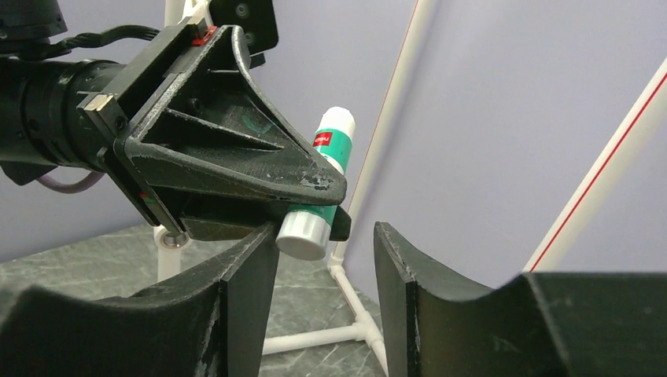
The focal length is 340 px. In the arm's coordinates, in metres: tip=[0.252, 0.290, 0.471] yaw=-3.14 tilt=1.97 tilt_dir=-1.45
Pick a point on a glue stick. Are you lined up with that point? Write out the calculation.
Glue stick: pixel (304, 233)
Where the gripper would land if lowered vertically: (326, 229)
Gap right in the image: about -0.009 m
Gap up in the image: about -0.020 m
Image right, in the arm's axes = (cos(yaw), sin(yaw)) = (cos(-3.14), sin(-3.14)) = (-1.000, -0.002)
Image up, in the arm's axes = (-sin(yaw), cos(yaw)) = (0.002, -1.000)
Move = gap right * image right + gap up * image up = -0.009 * (-1.000, -0.002) + (-0.020) * (0.002, -1.000) = (0.009, 0.020) m
Goal = tip + move = (0.252, 0.290) + (0.009, 0.020) = (0.261, 0.310) m
Length of the move = sqrt(0.009^2 + 0.020^2) = 0.022 m
Lined up (within 0.02 m)? 0.022 >= 0.02, so no
